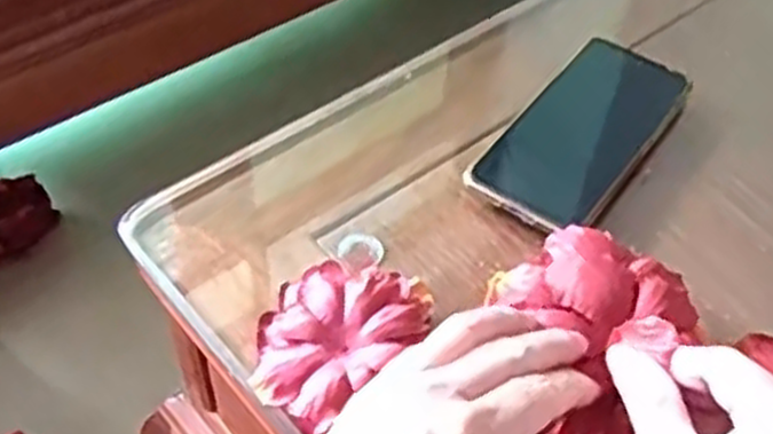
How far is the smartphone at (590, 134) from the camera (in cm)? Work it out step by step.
Edge pixels: (655, 61), (513, 214)
Real size across the line of sight ≈ 12.5 cm
Size in pixels = √((655 - 513)² + (214 - 61)²) = 209 px
Focal length ≈ 920 px
Depth = focal length · real size / size in pixels = 920 · 12.5 / 209 = 55.0 cm
